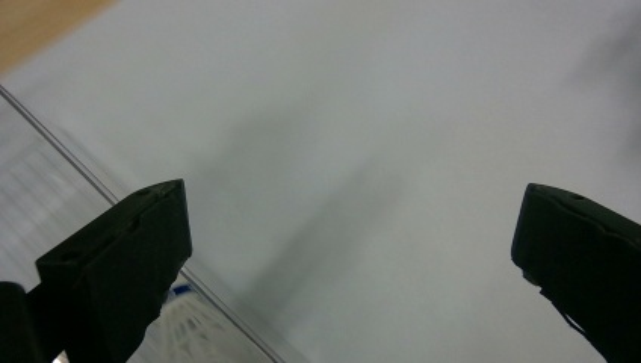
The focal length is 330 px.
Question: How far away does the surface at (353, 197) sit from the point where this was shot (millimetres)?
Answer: ~228 mm

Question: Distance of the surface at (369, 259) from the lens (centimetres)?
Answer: ~21.5 cm

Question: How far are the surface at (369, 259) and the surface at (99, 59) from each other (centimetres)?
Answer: ~25.0 cm

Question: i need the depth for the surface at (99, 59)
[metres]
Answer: ~0.249 m

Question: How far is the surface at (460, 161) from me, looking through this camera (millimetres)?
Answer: ~245 mm

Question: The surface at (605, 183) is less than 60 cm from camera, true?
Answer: yes

